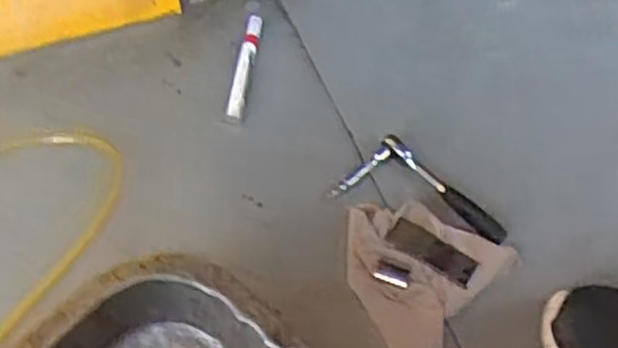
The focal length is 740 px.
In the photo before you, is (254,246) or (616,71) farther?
(616,71)

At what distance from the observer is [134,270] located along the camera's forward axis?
47.6cm

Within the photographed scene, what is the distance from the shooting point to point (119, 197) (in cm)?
68.2

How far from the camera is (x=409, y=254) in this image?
0.636m

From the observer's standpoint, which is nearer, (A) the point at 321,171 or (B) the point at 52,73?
(A) the point at 321,171

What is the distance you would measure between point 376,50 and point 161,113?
9.28 inches

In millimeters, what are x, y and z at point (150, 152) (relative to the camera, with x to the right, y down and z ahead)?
(-153, -21, 713)

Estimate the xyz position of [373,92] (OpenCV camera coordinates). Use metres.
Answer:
(0.067, -0.085, 0.776)

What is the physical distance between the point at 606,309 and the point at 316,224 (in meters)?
0.242

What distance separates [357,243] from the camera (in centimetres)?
63.7

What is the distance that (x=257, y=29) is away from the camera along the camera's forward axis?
817mm

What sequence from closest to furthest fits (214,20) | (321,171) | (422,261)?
1. (422,261)
2. (321,171)
3. (214,20)

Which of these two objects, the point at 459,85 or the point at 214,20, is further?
the point at 214,20

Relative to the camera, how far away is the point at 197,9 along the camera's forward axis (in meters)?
0.865

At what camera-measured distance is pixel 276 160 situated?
714 mm

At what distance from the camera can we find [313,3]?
33.25 inches

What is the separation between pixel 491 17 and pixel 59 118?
0.466 meters

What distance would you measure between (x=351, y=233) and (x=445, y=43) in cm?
26.3

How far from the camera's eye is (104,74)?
0.782 meters

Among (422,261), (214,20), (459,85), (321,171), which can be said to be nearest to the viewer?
(422,261)

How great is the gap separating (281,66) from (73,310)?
408 millimetres

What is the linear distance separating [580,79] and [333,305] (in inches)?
14.46

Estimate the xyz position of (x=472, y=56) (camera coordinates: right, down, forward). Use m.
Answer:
(0.172, -0.124, 0.786)
